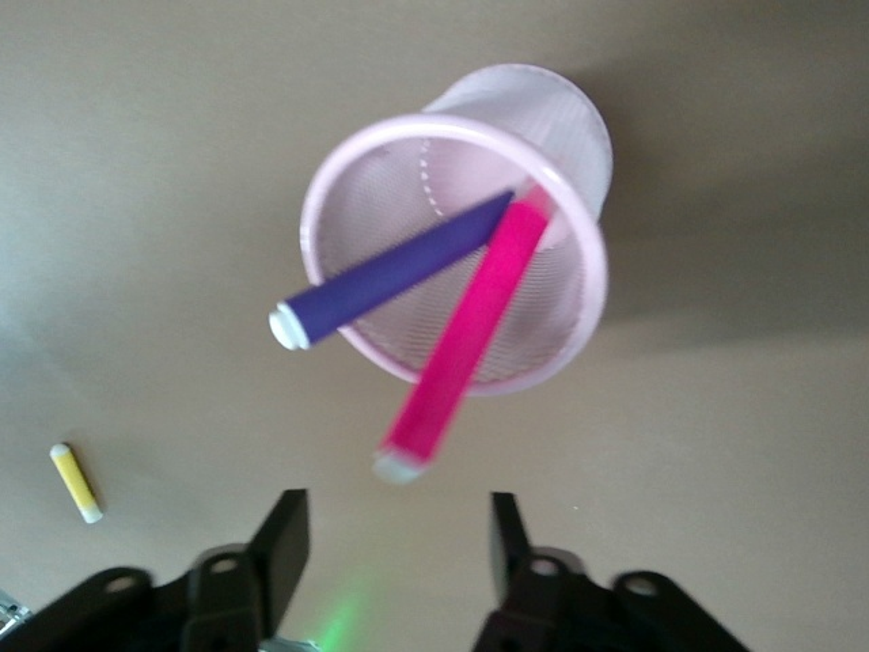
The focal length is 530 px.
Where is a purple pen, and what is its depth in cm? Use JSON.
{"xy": [395, 272], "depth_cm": 14.2}
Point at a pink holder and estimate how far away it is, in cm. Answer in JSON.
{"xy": [394, 188], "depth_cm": 17.0}
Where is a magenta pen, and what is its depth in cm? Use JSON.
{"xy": [469, 333], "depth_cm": 14.1}
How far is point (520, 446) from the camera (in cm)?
32.0
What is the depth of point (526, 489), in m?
0.34
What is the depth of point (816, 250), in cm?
20.6
